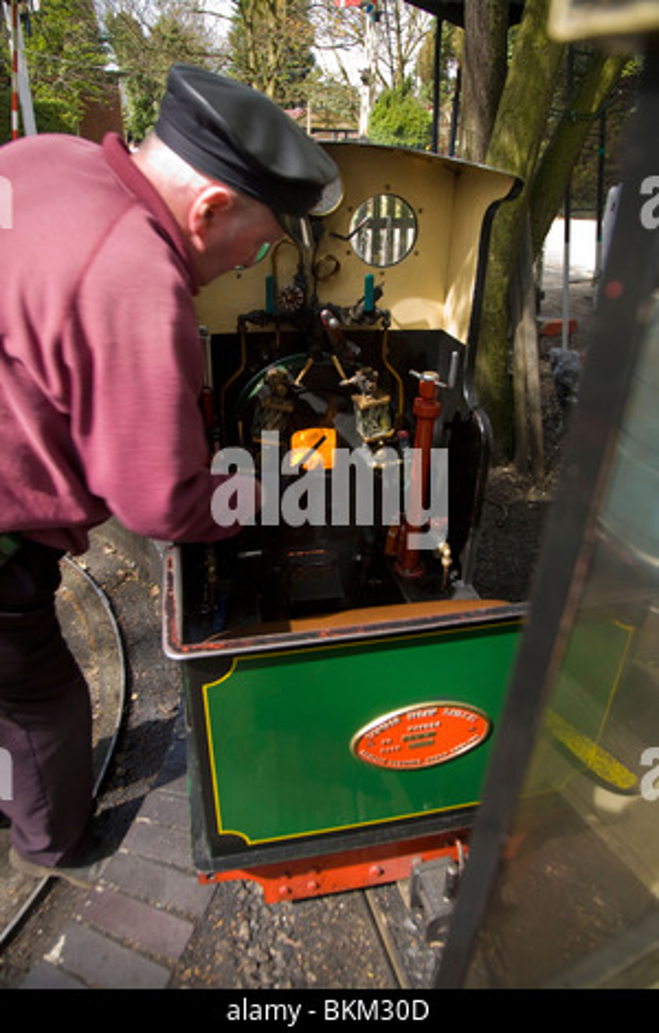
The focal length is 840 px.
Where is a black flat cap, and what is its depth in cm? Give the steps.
Position in the image: (244, 143)
Edges: (168, 84), (319, 198)
Size in the image = √((319 − 168)² + (198 − 84)²) = 189 px
Physical size ≈ 22.2 cm
Distance from the camera = focal length × physical size / size in the image = 840 × 22.2 / 189 = 98.7 cm
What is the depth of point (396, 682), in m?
1.118
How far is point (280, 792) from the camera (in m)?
1.135
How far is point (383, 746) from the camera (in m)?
1.148
